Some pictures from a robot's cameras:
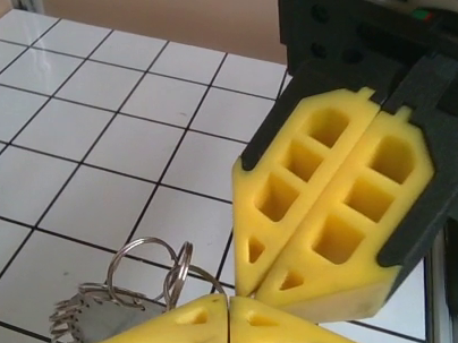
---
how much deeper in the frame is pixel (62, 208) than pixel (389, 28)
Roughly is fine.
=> 0.37m
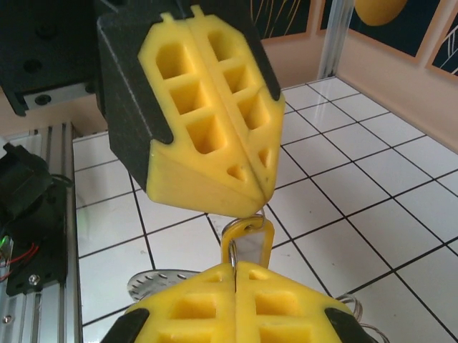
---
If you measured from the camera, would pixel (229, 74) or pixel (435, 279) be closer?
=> pixel (229, 74)
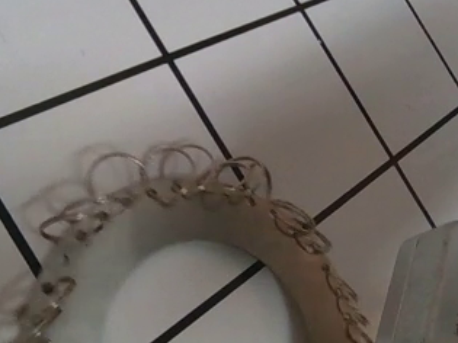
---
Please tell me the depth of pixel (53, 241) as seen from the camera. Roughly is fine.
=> 0.21m
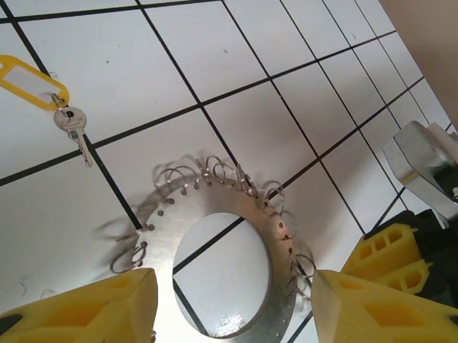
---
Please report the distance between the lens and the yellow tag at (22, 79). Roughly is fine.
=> 0.19m
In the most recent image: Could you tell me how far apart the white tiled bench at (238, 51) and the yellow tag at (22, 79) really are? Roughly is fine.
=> 0.20m
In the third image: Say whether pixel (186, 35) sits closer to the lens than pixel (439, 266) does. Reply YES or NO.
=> NO
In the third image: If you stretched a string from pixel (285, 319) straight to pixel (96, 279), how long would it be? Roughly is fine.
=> 0.09m
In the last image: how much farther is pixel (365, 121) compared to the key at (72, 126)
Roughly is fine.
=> 0.20m
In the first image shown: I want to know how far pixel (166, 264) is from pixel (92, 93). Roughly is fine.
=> 0.30m
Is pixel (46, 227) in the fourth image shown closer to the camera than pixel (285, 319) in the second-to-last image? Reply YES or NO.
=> YES
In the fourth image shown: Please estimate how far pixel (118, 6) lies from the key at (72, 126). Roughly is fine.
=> 0.12m
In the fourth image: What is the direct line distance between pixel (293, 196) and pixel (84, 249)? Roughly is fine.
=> 0.18m
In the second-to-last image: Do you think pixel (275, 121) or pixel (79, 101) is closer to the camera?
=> pixel (79, 101)
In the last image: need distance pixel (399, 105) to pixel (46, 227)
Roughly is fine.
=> 0.49m
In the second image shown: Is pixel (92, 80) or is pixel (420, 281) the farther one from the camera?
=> pixel (420, 281)
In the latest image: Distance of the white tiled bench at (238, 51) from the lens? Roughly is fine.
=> 0.31m
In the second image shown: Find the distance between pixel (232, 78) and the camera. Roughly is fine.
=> 0.09m
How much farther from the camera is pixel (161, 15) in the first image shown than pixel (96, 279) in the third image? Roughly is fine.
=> 0.56m
